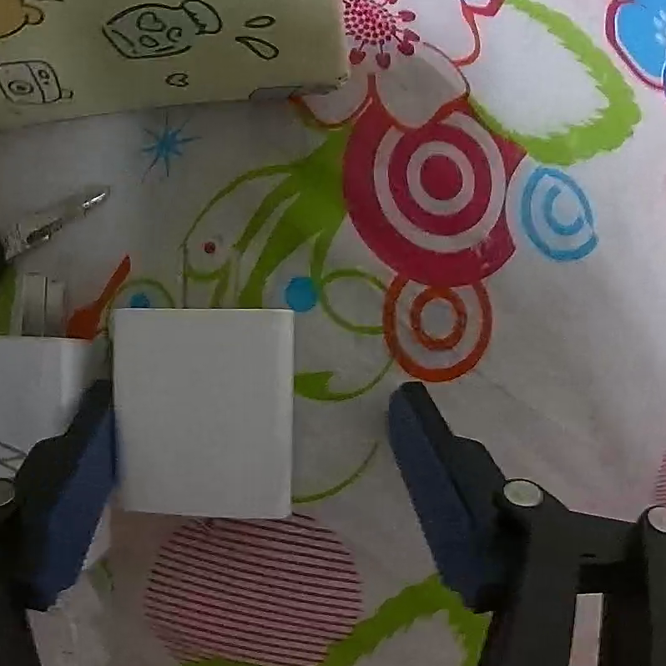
The white charger block located at (204,384) — how wide is it in reality (metres)? Reply in plain English.
Close to 0.039 m.

